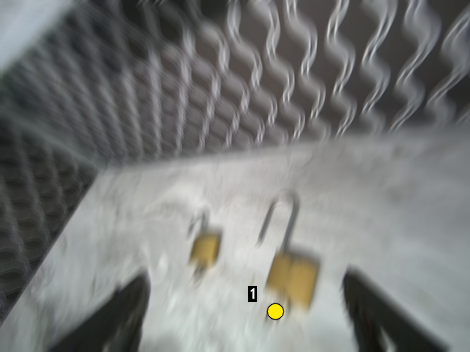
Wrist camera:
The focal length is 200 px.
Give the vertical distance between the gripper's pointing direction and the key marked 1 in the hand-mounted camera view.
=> down 173 millimetres
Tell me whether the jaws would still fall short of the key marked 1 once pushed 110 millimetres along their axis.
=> no
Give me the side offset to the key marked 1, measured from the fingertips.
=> right 38 millimetres
